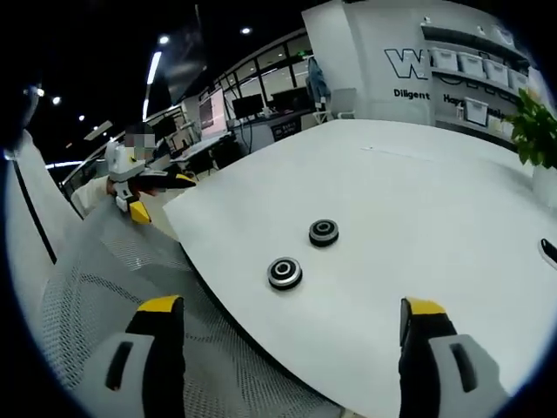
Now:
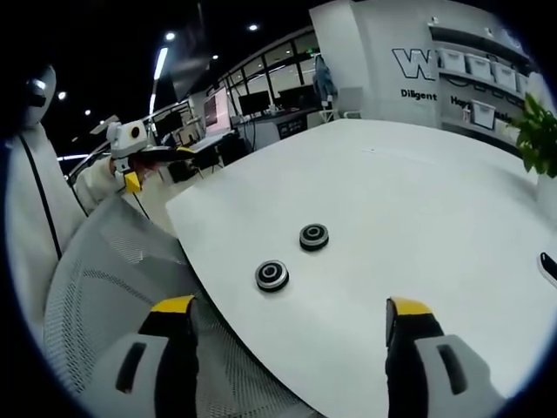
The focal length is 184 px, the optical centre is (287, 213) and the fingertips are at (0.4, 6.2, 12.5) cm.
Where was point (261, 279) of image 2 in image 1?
[274, 277]
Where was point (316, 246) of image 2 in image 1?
[326, 242]
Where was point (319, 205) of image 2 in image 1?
[325, 201]
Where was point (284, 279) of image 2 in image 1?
[297, 277]
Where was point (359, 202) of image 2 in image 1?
[364, 198]
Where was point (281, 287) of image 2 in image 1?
[295, 284]
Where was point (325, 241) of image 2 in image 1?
[336, 236]
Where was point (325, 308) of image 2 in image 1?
[342, 304]
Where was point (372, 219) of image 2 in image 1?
[378, 214]
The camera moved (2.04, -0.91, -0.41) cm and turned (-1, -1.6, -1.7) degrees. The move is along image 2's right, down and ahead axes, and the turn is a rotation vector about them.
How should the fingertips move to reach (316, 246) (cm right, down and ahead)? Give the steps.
In image 1: (326, 242)
Lens distortion: too large to triangulate
Depth by eye ≈ 25.2 cm
Right of the camera = (x - centre x) · depth / focal length = (316 - 287) · 25.2 / 184 = 4.0 cm
Down from the camera = (y - centre y) · depth / focal length = (246 - 213) · 25.2 / 184 = 4.5 cm
Offset = (right, down, depth) - fingertips = (4.0, 4.5, 25.2) - (0.4, 6.2, 12.5) = (3.6, -1.7, 12.7) cm
Is that point where the fingertips would close? no
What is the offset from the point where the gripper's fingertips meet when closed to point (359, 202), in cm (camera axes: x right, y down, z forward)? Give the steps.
In image 1: (364, 198)
Lens distortion: too large to triangulate
Depth by eye ≈ 32.7 cm
Right of the camera ≈ 13.4 cm
Down from the camera ≈ -2.1 cm
Offset = (right, down, depth) - fingertips = (13.4, -2.1, 32.7) - (0.4, 6.2, 12.5) = (13.0, -8.3, 20.2) cm
Is that point where the fingertips would close? no
